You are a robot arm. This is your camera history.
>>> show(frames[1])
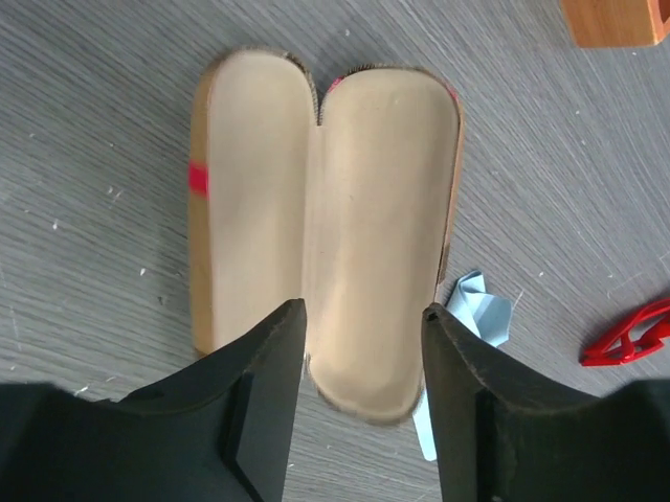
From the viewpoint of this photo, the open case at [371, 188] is 19.4 centimetres away.
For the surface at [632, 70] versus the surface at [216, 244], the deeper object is the surface at [632, 70].
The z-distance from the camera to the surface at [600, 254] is 32.9 centimetres.
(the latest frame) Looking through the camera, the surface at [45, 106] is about 15.8 centimetres away.
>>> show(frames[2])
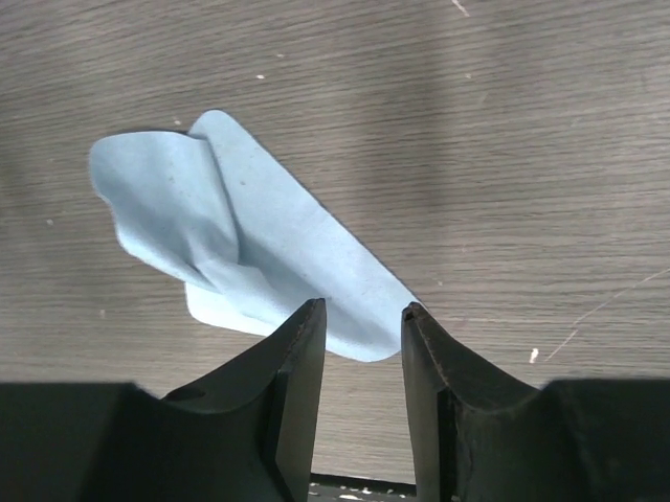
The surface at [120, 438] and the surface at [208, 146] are 17.7 centimetres apart.
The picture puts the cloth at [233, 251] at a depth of 21.0 centimetres.
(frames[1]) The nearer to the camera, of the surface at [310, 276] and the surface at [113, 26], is the surface at [113, 26].
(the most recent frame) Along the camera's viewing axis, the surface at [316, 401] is 12.3 centimetres out.
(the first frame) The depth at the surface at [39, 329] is 18.0 centimetres.
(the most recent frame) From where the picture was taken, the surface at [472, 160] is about 16.6 centimetres away.
